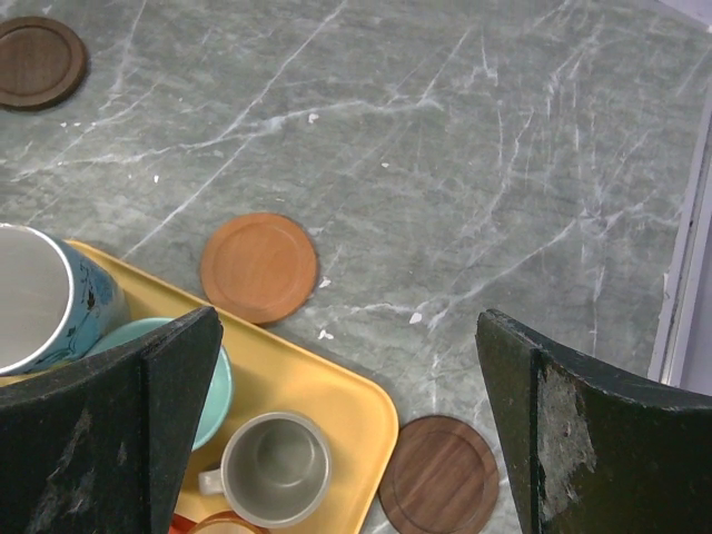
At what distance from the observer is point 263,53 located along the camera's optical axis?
1.294 ft

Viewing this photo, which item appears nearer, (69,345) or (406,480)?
(69,345)

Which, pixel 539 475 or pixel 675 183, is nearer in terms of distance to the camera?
pixel 539 475

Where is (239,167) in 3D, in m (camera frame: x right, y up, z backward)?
(-0.105, 0.081, -0.367)

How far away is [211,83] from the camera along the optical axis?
383 mm

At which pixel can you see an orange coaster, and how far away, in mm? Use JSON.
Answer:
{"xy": [259, 266], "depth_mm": 344}

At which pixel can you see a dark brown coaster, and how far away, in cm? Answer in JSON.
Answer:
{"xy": [439, 475], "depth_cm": 32.0}

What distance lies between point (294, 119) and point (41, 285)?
0.231m

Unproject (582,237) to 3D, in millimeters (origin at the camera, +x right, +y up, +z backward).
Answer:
(189, 23, -377)

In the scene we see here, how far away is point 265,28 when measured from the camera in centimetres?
40.1

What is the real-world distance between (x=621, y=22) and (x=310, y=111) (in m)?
0.328

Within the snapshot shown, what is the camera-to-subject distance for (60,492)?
7.3cm

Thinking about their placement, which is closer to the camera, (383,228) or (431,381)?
(431,381)

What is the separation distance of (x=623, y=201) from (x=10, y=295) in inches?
17.97

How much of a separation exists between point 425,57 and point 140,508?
0.411 m

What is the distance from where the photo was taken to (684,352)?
37.7 centimetres

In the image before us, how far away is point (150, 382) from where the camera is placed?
0.102 meters

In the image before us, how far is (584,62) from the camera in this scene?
0.420 meters

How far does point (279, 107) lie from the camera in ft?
1.257
